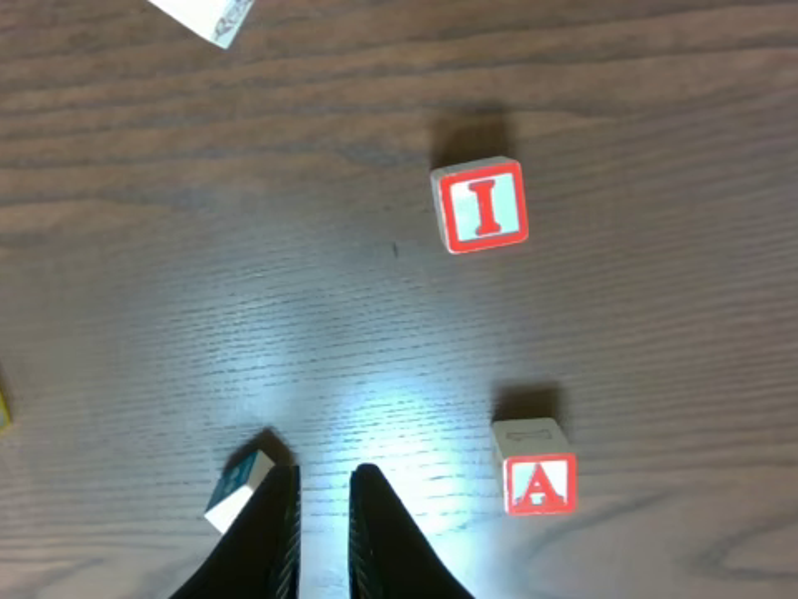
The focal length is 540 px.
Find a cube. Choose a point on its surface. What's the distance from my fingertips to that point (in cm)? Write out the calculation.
Where the fingertips would meet: pixel (314, 491), depth ≈ 9.5 cm
Cube: pixel (539, 465), depth ≈ 23.0 cm
Ahead = object depth − fingertip depth = 23.0 − 9.5 = 13.5 cm
Right of the fingertips ≈ 9.5 cm
Down from the fingertips ≈ 3.7 cm
Distance = √(ahead² + right² + down²) = √(13.5² + 9.5² + 3.7²) = 16.9 cm
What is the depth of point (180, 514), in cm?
29.2
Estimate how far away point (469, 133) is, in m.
0.219
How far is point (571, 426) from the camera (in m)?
0.254
